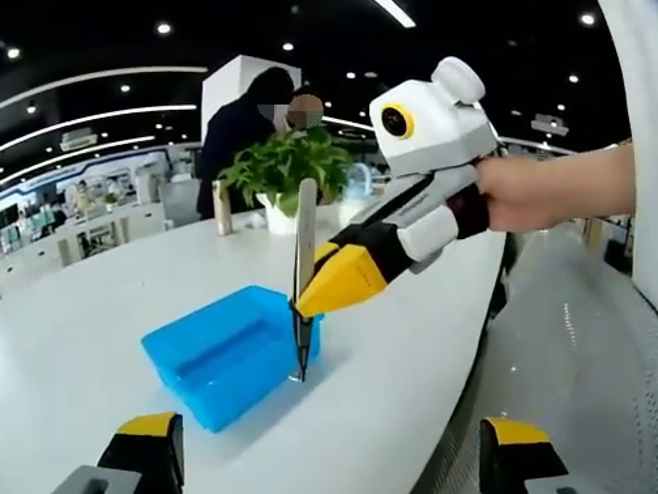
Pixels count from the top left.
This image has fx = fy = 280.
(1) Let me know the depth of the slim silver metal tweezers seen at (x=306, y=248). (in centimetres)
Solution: 15.5 centimetres
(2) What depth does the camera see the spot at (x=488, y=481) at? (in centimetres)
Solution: 5.0 centimetres
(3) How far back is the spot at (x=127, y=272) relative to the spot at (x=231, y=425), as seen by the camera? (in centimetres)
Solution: 38.2 centimetres
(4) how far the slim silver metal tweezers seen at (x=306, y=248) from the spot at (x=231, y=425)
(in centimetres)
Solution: 17.3 centimetres
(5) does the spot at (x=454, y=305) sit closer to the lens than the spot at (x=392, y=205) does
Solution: Nope
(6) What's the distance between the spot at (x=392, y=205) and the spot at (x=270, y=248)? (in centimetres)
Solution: 54.0 centimetres
